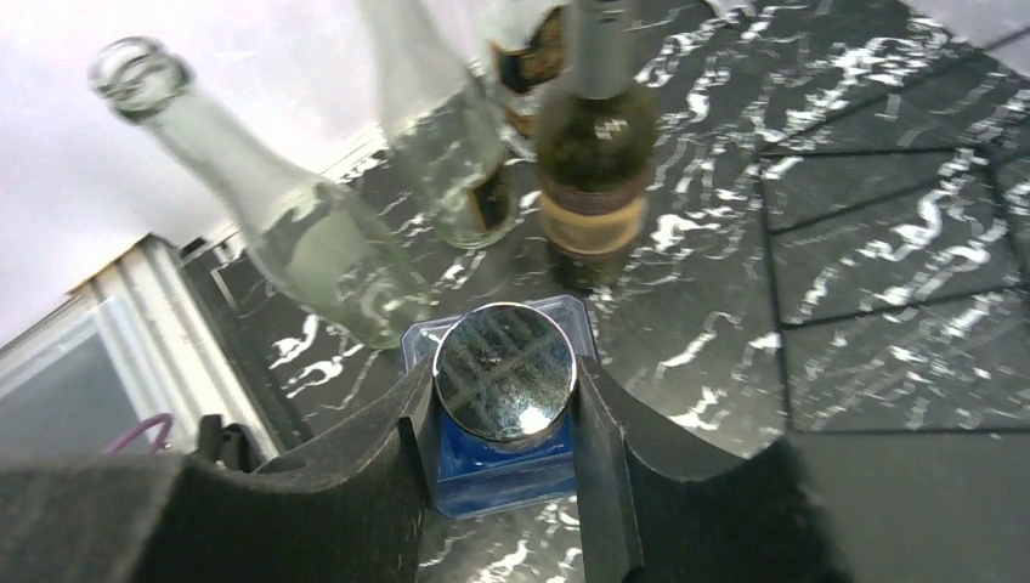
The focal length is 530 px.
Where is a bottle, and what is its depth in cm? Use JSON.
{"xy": [599, 112], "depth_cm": 26.8}
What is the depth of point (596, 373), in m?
0.122
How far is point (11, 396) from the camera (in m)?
0.492
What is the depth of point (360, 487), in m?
0.064
